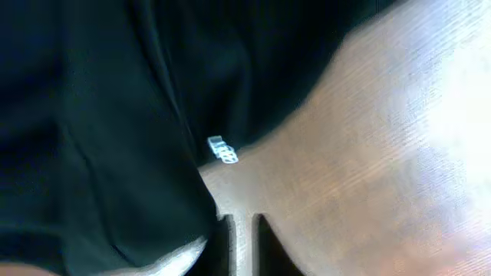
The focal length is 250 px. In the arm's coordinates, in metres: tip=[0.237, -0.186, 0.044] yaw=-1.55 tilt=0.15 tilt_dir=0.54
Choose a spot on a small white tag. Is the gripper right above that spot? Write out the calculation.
Small white tag: pixel (224, 152)
Where the gripper would land: (252, 166)
Offset right in the image ≈ -0.015 m
Offset up in the image ≈ 0.011 m
Image right, in the arm's axes = (cos(yaw), sin(yaw)) = (cos(-1.55), sin(-1.55)) = (0.021, -1.000)
Image up, in the arm's axes = (-sin(yaw), cos(yaw)) = (1.000, 0.021)
Move = offset right * image right + offset up * image up = -0.015 * (0.021, -1.000) + 0.011 * (1.000, 0.021) = (0.011, 0.015) m
Goal = tip + move = (0.237, -0.186) + (0.011, 0.015) = (0.248, -0.171) m
Distance to move = sqrt(0.011^2 + 0.015^2) = 0.019 m
Lined up (within 0.02 m)? 0.019 < 0.02, so yes
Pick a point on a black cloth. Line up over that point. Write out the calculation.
Black cloth: pixel (136, 77)
Where the gripper would land: (252, 166)
Offset right in the image ≈ -0.060 m
Offset up in the image ≈ 0.051 m
Image right, in the arm's axes = (cos(yaw), sin(yaw)) = (cos(-1.55), sin(-1.55)) = (0.021, -1.000)
Image up, in the arm's axes = (-sin(yaw), cos(yaw)) = (1.000, 0.021)
Move = offset right * image right + offset up * image up = -0.060 * (0.021, -1.000) + 0.051 * (1.000, 0.021) = (0.050, 0.061) m
Goal = tip + move = (0.237, -0.186) + (0.050, 0.061) = (0.287, -0.125) m
Distance to move = sqrt(0.050^2 + 0.061^2) = 0.079 m
Lined up to begin with (within 0.02 m)? 0.079 >= 0.02, so no
